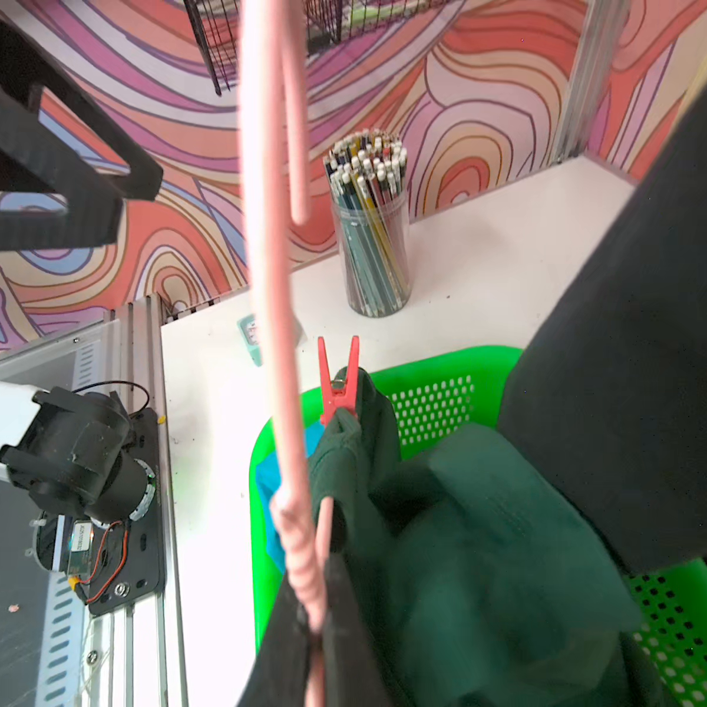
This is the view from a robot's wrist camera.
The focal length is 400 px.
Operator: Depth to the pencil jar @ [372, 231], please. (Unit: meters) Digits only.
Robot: 0.425
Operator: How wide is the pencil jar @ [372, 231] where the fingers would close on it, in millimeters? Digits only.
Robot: 73
